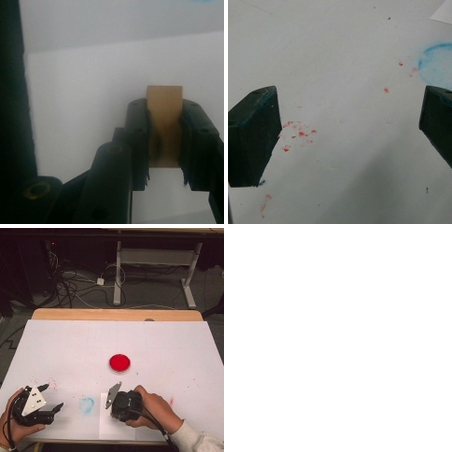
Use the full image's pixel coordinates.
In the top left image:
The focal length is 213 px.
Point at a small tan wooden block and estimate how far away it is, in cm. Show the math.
Pixel: (163, 126)
Opposite edges: (164, 86), (164, 167)
Span in the image = 167 - 86 = 81 px
True span: about 3.6 cm
Distance from the camera = focal length * true span / span in the image = 213 * 3.6 / 81 = 9.5 cm
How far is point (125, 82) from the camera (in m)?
0.126
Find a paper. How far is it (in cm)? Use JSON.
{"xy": [86, 91], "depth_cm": 12.4}
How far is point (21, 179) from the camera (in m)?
0.119
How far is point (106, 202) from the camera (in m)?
0.052
